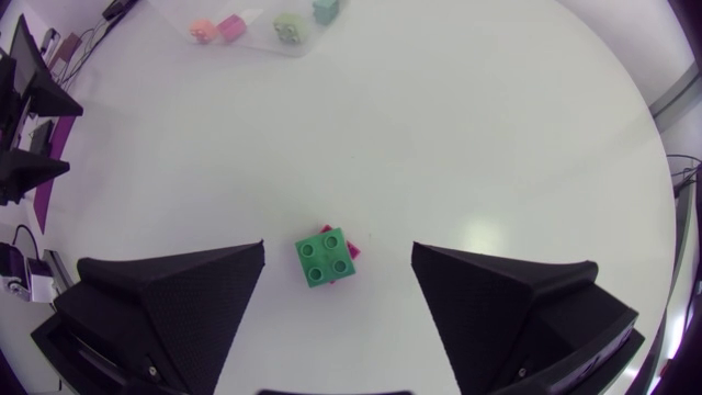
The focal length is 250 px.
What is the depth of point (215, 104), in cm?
25.1
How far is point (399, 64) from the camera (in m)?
0.240
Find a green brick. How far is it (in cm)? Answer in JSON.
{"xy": [327, 258], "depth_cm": 15.3}
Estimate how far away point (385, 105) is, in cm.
22.6
